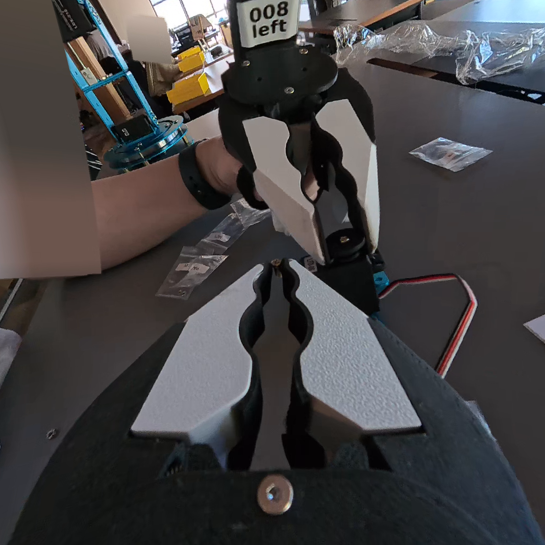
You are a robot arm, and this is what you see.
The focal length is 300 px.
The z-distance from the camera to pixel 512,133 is 27.7 cm.
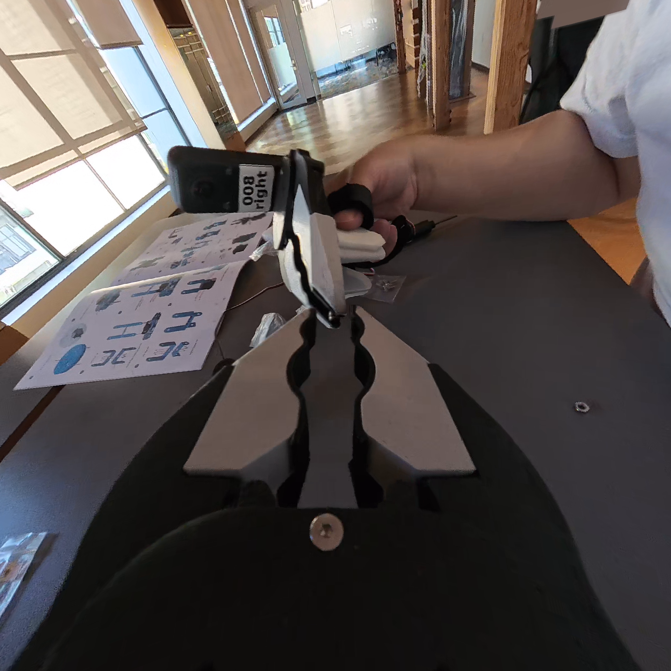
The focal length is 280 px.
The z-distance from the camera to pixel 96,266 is 307.8 cm.
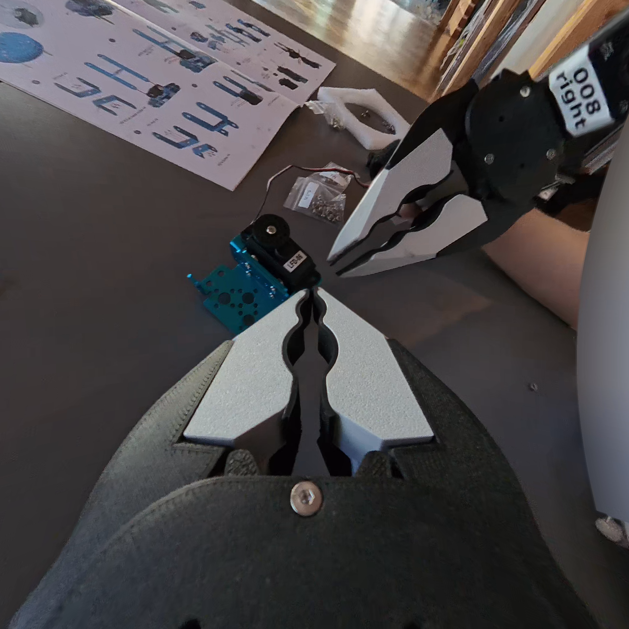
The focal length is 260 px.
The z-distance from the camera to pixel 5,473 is 11.0 cm.
